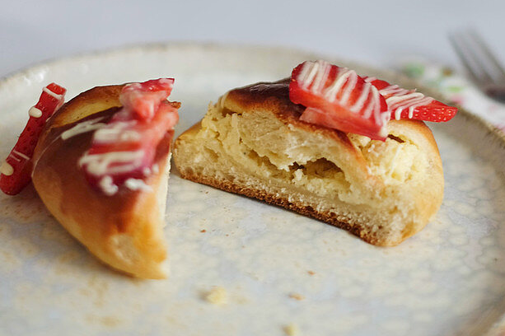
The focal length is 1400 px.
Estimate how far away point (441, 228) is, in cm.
42.6
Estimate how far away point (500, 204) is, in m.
0.435
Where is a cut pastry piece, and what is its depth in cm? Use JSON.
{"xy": [324, 151], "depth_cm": 43.3}
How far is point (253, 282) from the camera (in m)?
0.401
